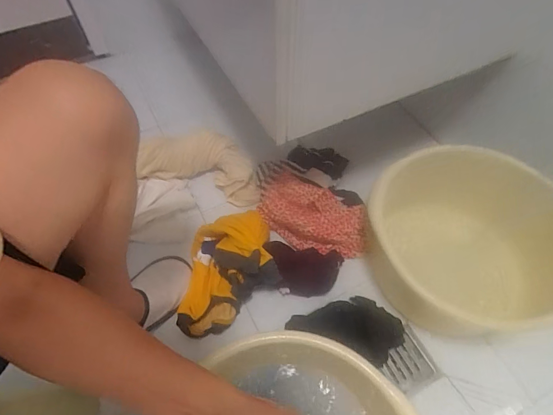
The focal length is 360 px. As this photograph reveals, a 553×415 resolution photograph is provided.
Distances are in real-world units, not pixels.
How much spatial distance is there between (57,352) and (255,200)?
54.3 centimetres

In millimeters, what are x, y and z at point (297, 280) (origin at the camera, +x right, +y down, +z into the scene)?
(42, 142, 692)

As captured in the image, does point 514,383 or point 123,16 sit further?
point 123,16

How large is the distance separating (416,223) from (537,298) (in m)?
0.237

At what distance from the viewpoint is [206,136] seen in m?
0.821

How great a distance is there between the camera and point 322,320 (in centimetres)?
66.3

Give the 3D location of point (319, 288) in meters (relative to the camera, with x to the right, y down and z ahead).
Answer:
(0.083, 0.156, 0.687)

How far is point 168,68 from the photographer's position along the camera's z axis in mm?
1189

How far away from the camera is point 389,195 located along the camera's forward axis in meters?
0.722

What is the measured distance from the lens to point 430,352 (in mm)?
650

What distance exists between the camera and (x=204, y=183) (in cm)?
84.1

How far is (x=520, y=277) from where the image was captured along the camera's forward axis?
25.53 inches

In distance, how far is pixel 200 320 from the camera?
0.653m

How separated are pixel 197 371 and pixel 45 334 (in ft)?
0.423

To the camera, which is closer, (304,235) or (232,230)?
(232,230)

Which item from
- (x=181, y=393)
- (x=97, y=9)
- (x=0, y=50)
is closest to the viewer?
(x=181, y=393)

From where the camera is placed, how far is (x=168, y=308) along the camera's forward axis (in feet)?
2.100

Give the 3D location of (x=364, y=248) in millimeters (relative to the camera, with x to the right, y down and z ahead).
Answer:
(179, 83, 730)

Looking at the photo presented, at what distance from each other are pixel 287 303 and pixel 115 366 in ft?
1.382

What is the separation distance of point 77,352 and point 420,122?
0.998 metres

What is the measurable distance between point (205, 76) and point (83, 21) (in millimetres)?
375

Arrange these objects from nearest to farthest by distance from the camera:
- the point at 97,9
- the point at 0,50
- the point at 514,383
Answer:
the point at 514,383 → the point at 97,9 → the point at 0,50

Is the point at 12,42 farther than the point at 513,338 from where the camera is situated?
Yes
